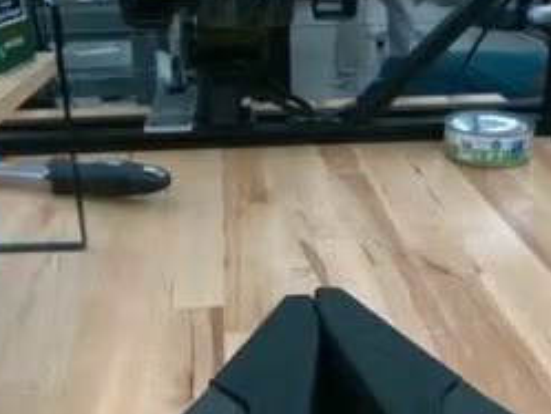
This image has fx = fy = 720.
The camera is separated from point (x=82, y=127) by 31.7 inches.
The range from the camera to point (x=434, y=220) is 22.7 inches.
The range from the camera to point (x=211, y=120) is 30.0 inches.
